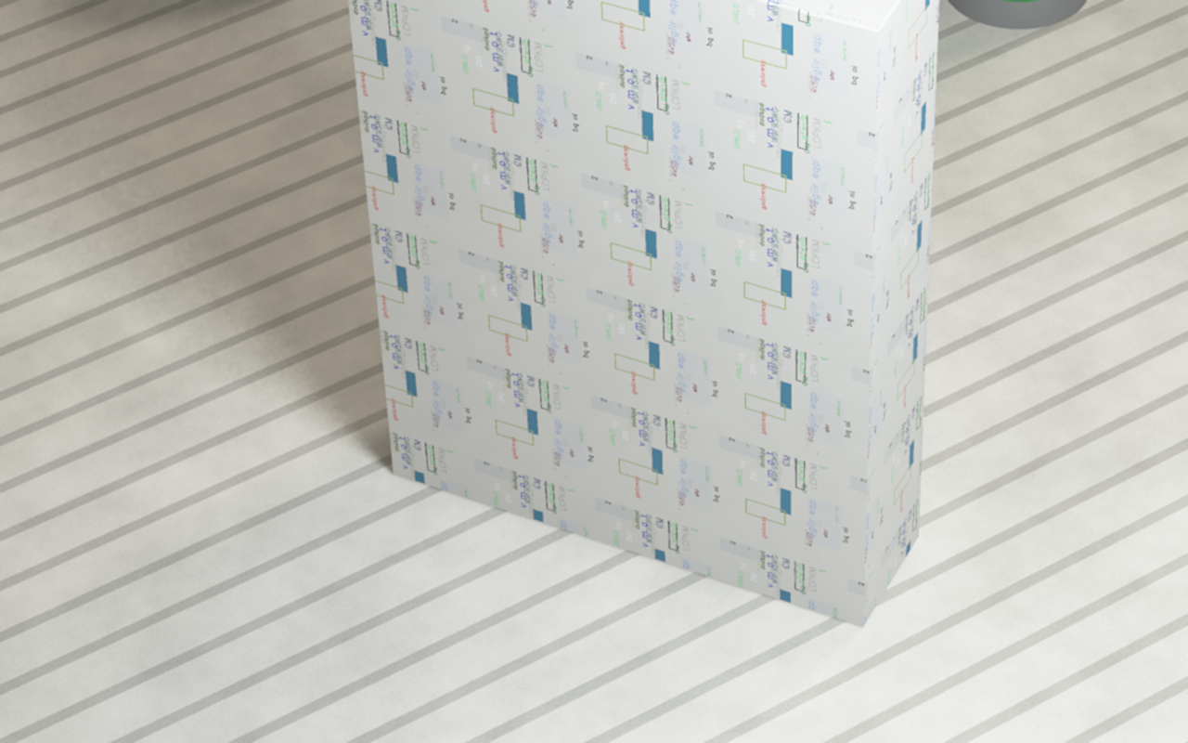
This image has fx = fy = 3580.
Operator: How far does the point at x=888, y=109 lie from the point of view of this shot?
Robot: Estimated at 1.19 m.
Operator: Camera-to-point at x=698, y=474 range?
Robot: Roughly 1.32 m from the viewpoint.
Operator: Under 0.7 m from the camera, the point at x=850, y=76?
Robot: no
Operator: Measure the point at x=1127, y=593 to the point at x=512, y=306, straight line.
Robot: Roughly 0.26 m in a straight line.
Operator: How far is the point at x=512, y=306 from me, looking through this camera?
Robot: Looks like 1.31 m.
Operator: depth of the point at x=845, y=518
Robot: Depth: 1.30 m.
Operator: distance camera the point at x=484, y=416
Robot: It's about 1.36 m away.
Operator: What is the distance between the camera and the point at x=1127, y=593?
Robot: About 1.34 m from the camera.
